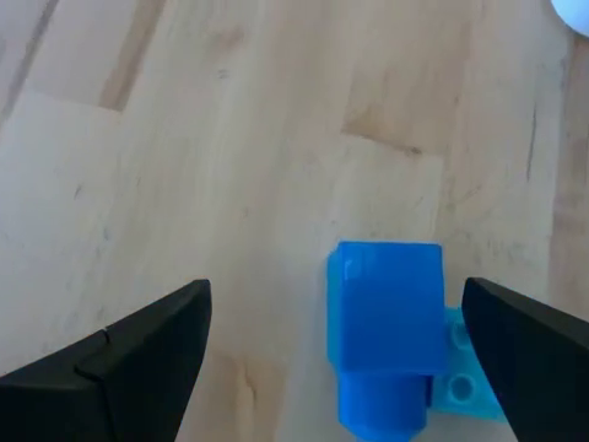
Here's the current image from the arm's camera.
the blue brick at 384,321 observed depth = 11.5 cm.
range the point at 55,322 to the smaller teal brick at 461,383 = 13.9 cm.
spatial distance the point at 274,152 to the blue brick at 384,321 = 8.0 cm.
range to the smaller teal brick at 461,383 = 11.9 cm.
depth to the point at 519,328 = 8.1 cm.
